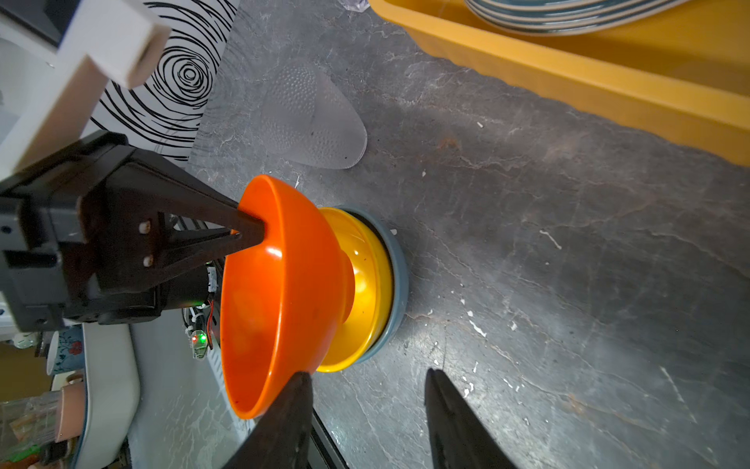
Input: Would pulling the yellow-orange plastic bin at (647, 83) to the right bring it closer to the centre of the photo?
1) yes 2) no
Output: 2
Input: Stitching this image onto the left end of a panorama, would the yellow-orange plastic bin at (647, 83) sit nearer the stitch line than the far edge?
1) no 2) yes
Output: 2
